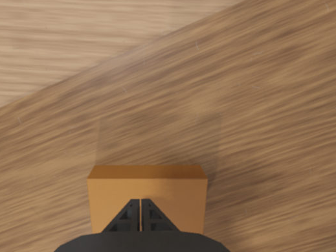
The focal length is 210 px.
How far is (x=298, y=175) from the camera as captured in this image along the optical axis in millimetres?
195

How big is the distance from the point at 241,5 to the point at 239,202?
157 mm

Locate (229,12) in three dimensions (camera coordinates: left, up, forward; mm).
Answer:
(-42, 78, 160)

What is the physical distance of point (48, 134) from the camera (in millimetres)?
165

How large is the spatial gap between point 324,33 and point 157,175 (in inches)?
6.15

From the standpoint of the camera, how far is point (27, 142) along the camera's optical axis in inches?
6.49

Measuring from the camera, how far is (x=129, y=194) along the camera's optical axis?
0.16 meters

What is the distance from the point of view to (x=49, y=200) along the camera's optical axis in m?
0.18

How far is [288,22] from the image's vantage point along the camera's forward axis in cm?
16.5

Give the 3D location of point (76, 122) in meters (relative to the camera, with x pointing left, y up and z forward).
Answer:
(0.075, 0.003, 0.165)

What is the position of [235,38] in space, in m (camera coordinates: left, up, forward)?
(-0.047, 0.062, 0.164)

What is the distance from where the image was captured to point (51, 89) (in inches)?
6.21

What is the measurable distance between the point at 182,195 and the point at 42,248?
0.511 ft

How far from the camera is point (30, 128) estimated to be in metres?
0.16

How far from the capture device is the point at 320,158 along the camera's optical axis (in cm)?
19.3

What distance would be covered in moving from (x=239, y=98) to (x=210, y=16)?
0.06 m

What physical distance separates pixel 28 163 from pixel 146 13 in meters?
0.15
